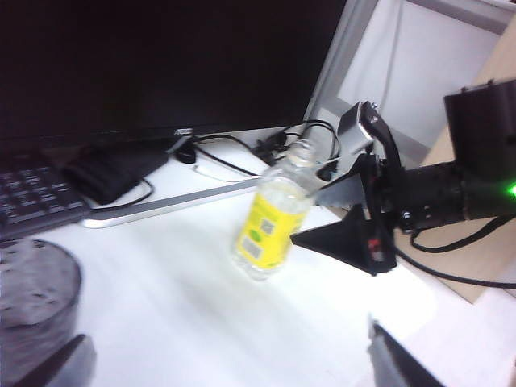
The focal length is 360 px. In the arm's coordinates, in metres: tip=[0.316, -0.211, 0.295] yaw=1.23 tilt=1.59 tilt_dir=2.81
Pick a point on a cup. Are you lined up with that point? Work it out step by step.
Cup: at (32, 302)
Spot straight below the gripper: below the picture
Gap right in the picture: about -0.131 m
Gap up in the picture: about 0.149 m
Picture right, in the arm's axes = (cos(yaw), sin(yaw)) = (cos(1.23), sin(1.23)) = (0.334, 0.942)
Picture up, in the arm's axes = (-sin(yaw), cos(yaw)) = (-0.942, 0.334)
Move = gap right * picture right + gap up * picture up = -0.131 * (0.334, 0.942) + 0.149 * (-0.942, 0.334) = (-0.184, -0.074) m
Goal = tip + move = (0.316, -0.211) + (-0.184, -0.074) = (0.132, -0.285) m
Distance to move = sqrt((-0.184)^2 + (-0.074)^2) = 0.198 m
Lined up (within 0.02 m)? 0.198 >= 0.02, so no
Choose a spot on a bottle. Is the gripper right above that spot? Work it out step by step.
Bottle: at (270, 222)
Spot straight below the gripper: below the picture
Gap right in the picture: about 0.045 m
Gap up in the picture: about 0.244 m
Picture right, in the arm's axes = (cos(yaw), sin(yaw)) = (cos(1.23), sin(1.23)) = (0.334, 0.942)
Picture up, in the arm's axes = (-sin(yaw), cos(yaw)) = (-0.942, 0.334)
Move = gap right * picture right + gap up * picture up = 0.045 * (0.334, 0.942) + 0.244 * (-0.942, 0.334) = (-0.215, 0.124) m
Goal = tip + move = (0.316, -0.211) + (-0.215, 0.124) = (0.101, -0.087) m
Distance to move = sqrt((-0.215)^2 + 0.124^2) = 0.248 m
Lined up (within 0.02 m)? 0.248 >= 0.02, so no
